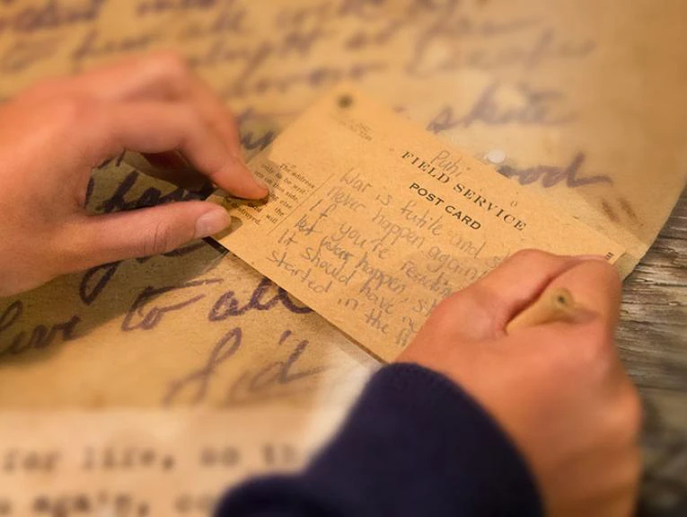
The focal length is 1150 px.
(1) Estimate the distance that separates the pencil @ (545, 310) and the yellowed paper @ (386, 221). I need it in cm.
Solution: 8.2
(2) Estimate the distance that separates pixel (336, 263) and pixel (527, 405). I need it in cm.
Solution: 9.5
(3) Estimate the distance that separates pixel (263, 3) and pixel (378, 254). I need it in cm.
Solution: 13.2
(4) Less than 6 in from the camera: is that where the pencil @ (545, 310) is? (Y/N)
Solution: N.
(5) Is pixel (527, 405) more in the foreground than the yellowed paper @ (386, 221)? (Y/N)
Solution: Y.
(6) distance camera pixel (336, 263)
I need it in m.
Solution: 0.384
